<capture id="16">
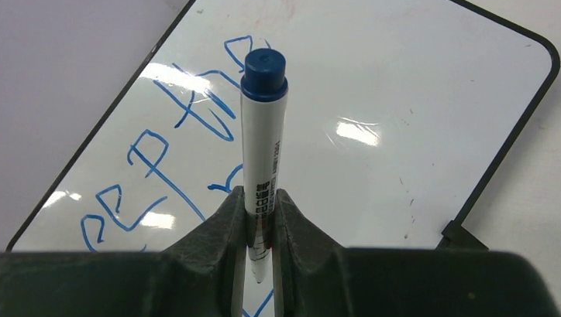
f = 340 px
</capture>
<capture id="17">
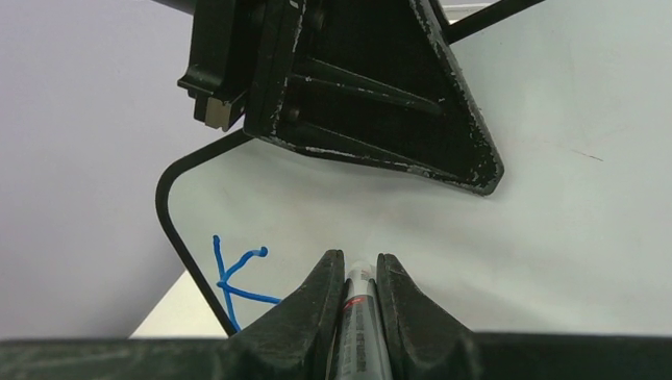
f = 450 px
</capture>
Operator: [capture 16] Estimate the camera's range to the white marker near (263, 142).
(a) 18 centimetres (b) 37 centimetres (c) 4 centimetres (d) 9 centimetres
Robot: d
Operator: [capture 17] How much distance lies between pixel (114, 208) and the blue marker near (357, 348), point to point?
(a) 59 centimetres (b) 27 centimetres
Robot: a
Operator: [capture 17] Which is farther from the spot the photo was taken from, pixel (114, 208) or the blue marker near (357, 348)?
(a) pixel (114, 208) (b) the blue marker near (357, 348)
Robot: a
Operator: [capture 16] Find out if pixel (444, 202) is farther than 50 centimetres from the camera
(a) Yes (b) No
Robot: b
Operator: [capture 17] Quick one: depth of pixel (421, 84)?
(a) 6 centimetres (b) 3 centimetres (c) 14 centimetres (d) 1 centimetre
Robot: c
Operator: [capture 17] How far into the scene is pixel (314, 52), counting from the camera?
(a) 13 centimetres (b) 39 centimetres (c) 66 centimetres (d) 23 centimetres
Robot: a
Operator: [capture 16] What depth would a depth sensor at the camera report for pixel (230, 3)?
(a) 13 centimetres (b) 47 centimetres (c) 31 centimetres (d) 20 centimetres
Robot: c
